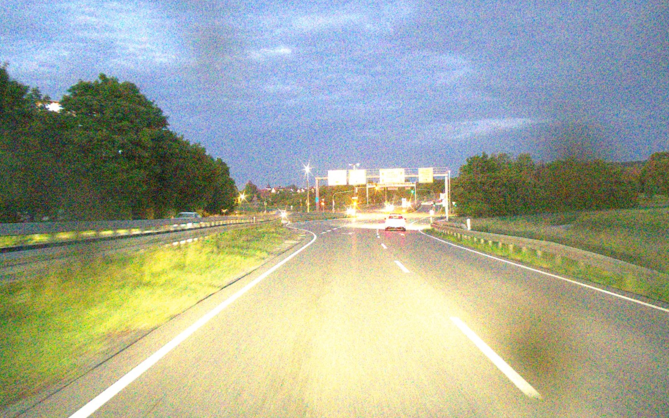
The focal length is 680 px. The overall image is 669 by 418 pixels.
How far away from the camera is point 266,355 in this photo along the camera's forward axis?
7274 mm

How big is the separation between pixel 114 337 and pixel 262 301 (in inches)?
135

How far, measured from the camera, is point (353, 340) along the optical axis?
798 cm

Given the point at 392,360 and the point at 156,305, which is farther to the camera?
the point at 156,305

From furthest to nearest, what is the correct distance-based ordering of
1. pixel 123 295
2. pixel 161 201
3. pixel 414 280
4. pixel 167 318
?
pixel 161 201
pixel 414 280
pixel 123 295
pixel 167 318

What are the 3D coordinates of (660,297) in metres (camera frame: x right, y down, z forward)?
(5.80, 1.51, 11.96)

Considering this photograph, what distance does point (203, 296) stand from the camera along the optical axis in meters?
12.3

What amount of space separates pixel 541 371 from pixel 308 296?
626cm

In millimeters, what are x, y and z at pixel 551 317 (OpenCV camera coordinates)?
(3091, 1477, 9626)

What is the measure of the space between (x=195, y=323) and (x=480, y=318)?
3.97 m

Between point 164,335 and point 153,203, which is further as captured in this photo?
point 153,203

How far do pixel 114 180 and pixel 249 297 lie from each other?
46354mm

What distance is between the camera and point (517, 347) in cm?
755

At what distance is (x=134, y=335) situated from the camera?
8707mm

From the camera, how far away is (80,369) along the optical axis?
6725 millimetres

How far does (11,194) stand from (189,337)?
1688 inches

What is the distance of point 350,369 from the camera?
658 centimetres

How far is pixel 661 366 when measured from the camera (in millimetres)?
6579

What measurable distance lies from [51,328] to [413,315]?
486cm

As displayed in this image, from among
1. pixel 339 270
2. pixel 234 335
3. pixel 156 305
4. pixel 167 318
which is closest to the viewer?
pixel 234 335

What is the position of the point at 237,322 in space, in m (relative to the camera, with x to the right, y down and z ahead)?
(-1.34, 1.50, 9.47)

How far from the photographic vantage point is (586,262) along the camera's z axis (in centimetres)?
1796

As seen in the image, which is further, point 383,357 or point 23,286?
point 23,286
